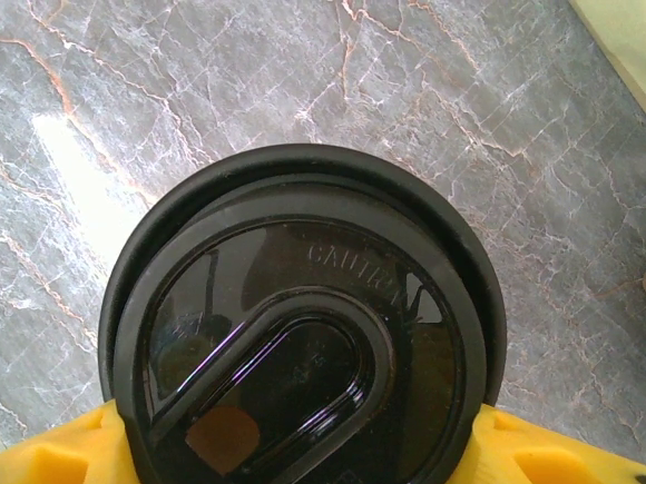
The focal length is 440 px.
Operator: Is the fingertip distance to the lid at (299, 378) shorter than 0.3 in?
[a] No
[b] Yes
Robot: a
